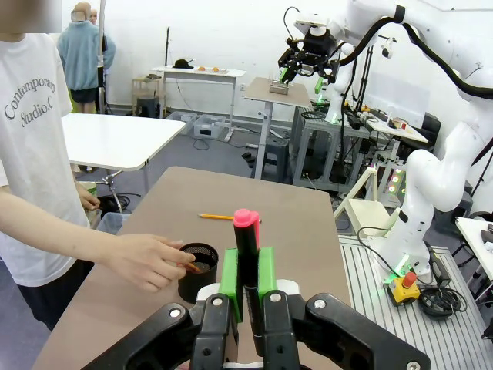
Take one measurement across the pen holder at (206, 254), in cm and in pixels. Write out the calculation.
Actual size ≈ 10.8 cm
Edge pixels: (196, 295), (200, 242)
Apparent size = √((200 - 196)² + (295 - 242)²) = 53 px
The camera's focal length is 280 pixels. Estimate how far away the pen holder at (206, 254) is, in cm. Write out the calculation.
Depth = focal length · actual size / apparent size = 280 · 10.8 / 53 = 57.1 cm
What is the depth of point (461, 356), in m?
0.55
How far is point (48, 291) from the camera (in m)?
0.59
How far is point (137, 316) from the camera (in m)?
0.49
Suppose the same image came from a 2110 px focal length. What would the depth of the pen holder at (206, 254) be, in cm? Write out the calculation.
Depth = focal length · actual size / apparent size = 2110 · 10.8 / 53 = 430.0 cm
